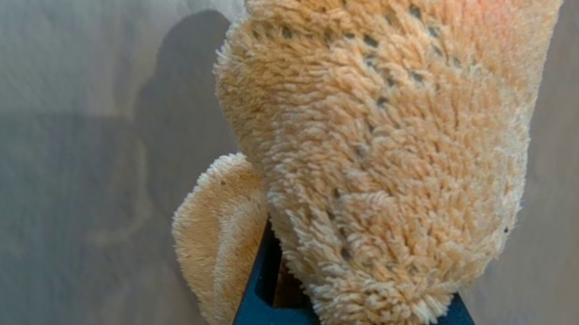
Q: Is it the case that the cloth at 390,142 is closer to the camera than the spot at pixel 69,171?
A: Yes.
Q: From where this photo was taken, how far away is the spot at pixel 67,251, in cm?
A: The spot at pixel 67,251 sits about 19.1 centimetres away.
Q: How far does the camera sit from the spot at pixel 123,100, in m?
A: 0.187 metres from the camera.
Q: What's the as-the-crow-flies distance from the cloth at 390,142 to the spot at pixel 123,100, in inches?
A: Just about 5.7 inches.
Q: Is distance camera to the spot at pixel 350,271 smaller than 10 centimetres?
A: Yes.
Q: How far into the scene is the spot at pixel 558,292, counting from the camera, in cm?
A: I'd say 25.1 centimetres.
